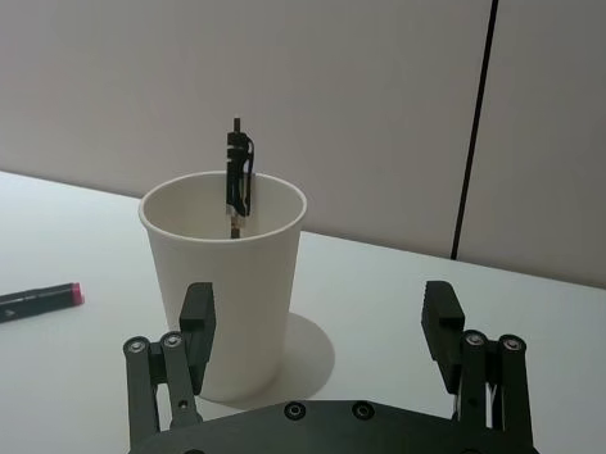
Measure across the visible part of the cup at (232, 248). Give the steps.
True size ≈ 12.6 cm
Edge pixels: (213, 172), (268, 382)
Size in pixels = √((268 − 213)² + (382 − 172)²) = 217 px
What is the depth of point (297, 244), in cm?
26.0
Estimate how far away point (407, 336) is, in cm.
34.3
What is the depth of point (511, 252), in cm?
42.0
